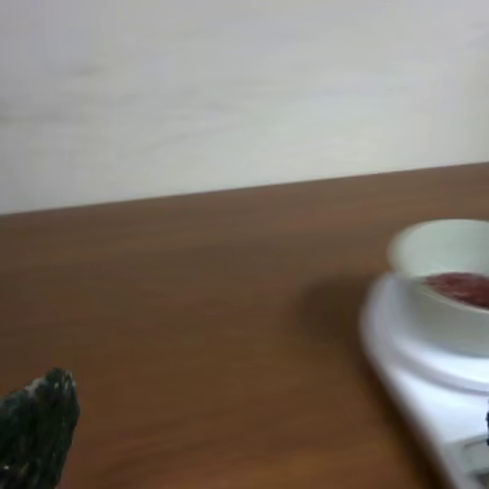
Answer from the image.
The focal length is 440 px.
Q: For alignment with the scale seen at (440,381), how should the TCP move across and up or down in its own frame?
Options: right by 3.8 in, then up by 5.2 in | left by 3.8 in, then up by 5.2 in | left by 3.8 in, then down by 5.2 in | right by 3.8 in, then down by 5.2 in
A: right by 3.8 in, then down by 5.2 in
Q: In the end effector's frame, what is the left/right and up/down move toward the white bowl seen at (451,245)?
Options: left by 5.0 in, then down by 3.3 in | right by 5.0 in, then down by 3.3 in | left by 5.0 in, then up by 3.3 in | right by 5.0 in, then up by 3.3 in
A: right by 5.0 in, then down by 3.3 in
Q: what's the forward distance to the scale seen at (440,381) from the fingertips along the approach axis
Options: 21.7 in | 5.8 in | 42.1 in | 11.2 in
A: 5.8 in
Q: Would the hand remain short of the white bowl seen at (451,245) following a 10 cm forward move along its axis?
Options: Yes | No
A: Yes
